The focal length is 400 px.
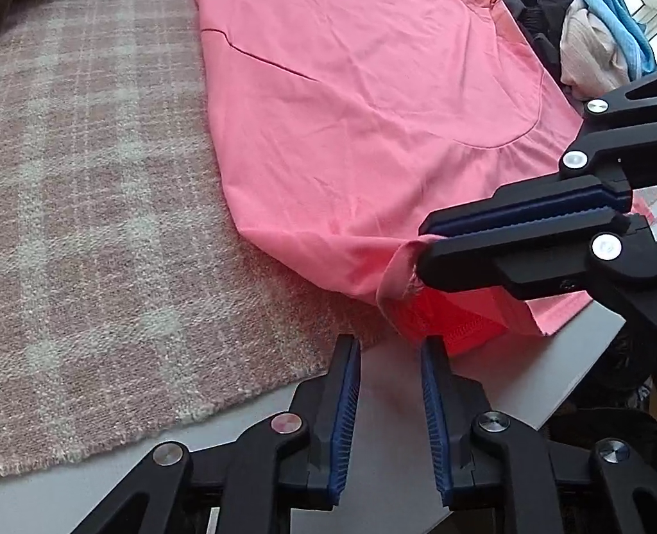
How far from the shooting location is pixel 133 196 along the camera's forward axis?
0.146m

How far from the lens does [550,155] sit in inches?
12.10

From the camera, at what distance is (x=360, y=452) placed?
0.445 feet

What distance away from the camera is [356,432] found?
5.48 inches

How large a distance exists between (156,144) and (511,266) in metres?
0.153

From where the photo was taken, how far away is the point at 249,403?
131mm

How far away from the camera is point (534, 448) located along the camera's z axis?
64mm

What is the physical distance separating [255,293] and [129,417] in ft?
0.220

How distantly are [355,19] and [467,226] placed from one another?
26.4 cm

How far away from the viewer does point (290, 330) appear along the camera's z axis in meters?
0.149

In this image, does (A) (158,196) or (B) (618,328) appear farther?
(B) (618,328)

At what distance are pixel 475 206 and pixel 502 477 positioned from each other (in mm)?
68

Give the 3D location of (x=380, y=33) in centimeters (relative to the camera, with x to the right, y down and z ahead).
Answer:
(3.6, -19.0, 27.9)

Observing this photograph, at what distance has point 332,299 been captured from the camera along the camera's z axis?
0.162 metres

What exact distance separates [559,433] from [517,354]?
2.434 feet

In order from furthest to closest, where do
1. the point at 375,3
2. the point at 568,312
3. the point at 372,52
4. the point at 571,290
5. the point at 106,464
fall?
1. the point at 375,3
2. the point at 372,52
3. the point at 568,312
4. the point at 106,464
5. the point at 571,290

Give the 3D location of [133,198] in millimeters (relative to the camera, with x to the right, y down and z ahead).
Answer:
(-81, -26, 146)

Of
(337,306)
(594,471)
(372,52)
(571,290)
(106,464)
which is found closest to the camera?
(594,471)

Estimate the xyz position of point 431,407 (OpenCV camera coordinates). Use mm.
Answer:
(25, 36, 92)

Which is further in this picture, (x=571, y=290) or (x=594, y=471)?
(x=571, y=290)

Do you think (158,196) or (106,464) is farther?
(158,196)

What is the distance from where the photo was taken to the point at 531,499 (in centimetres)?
5.2

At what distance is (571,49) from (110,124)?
522 mm
